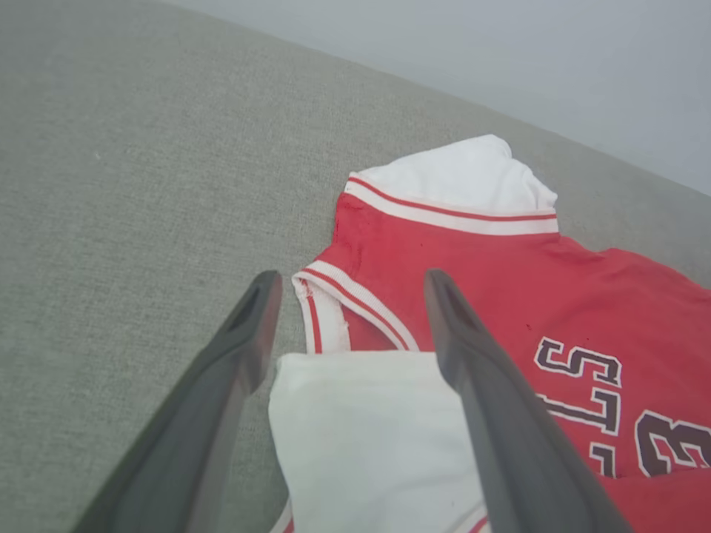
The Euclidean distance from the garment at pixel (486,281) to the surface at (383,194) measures 9 centimeters.
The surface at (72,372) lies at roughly 16 centimeters from the camera.
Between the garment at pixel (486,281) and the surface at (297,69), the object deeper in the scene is the surface at (297,69).
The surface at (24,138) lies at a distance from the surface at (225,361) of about 25 centimeters.
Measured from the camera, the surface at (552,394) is 22 centimeters away.
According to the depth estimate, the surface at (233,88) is 30 centimeters from the camera.
